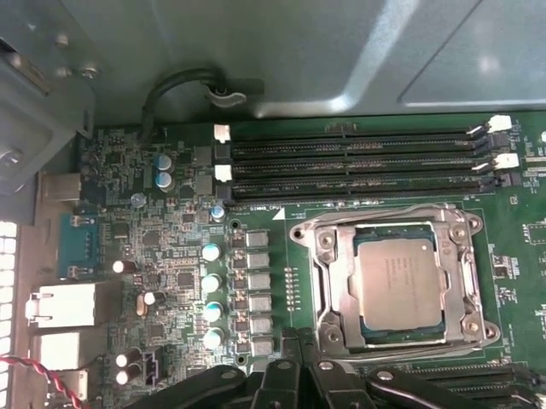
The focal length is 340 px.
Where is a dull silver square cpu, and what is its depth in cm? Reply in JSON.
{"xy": [399, 286], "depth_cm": 16.4}
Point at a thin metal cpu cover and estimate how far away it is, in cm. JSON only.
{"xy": [335, 273], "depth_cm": 16.5}
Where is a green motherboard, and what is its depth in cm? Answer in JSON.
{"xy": [281, 231], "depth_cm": 17.5}
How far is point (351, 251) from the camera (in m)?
0.167
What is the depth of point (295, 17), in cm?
11.8
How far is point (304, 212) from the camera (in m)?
0.177
